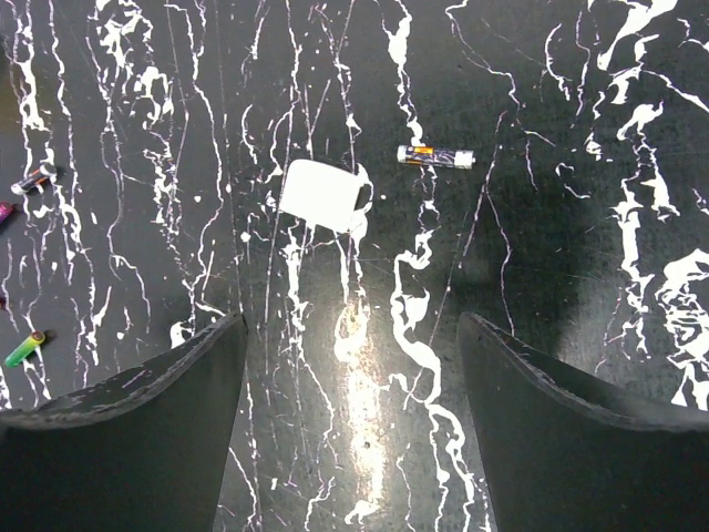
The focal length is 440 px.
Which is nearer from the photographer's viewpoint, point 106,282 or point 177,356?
point 177,356

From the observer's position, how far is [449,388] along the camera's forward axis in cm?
24.8

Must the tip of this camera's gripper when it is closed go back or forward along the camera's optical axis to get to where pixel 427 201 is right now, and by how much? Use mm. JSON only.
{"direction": "forward", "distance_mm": 102}

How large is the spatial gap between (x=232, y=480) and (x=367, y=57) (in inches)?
11.56

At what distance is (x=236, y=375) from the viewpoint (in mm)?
138

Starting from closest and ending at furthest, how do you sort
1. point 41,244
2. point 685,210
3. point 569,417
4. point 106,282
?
point 569,417 < point 685,210 < point 106,282 < point 41,244

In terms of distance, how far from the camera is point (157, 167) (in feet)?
1.047

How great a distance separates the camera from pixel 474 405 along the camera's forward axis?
12.9cm

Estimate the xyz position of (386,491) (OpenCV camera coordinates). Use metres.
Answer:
(0.016, 0.134, 0.262)

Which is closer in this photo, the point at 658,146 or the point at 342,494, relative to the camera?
the point at 658,146

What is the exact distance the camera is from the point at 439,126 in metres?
0.248

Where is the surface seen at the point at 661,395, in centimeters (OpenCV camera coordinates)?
(15.0, 6.2, 21.3)

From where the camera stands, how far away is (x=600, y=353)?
0.726ft

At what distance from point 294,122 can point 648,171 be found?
0.203 meters

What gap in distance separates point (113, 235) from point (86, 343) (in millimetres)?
91

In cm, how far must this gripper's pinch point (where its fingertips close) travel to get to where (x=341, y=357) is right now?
12.7

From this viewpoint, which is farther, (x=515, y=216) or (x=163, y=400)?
(x=515, y=216)

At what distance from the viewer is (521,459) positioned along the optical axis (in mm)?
94

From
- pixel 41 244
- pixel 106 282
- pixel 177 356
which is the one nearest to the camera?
pixel 177 356

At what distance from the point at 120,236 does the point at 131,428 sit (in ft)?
0.991

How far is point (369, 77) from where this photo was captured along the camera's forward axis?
0.262 meters

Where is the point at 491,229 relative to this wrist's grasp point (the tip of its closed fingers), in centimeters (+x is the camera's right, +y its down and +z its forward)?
(7.5, -4.2, 9.0)

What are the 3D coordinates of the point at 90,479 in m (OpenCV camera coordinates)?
(-0.039, 0.030, 0.062)

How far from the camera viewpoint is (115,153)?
0.333 meters

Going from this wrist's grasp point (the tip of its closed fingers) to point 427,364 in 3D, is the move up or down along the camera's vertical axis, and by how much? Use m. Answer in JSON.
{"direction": "down", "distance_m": 0.035}

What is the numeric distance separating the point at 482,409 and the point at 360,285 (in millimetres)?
150

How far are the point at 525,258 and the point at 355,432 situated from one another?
5.72 inches
